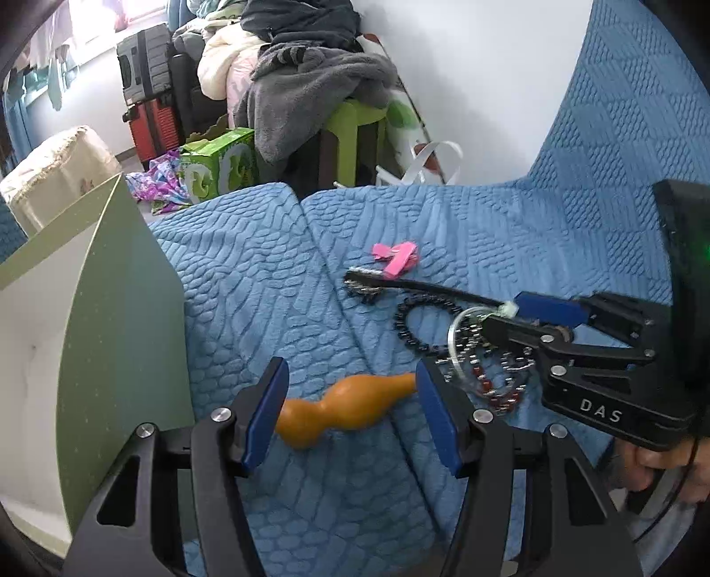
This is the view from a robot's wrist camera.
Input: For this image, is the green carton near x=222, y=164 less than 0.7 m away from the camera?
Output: Yes
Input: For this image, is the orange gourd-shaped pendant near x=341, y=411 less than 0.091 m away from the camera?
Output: No
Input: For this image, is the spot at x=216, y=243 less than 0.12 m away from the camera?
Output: No
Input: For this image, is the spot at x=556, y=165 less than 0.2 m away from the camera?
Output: No
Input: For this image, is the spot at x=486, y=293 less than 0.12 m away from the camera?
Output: No
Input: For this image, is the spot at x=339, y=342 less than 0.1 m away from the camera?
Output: No
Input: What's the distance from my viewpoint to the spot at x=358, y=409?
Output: 0.129 m
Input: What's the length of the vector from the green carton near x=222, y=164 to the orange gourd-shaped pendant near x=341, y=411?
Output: 0.607 m
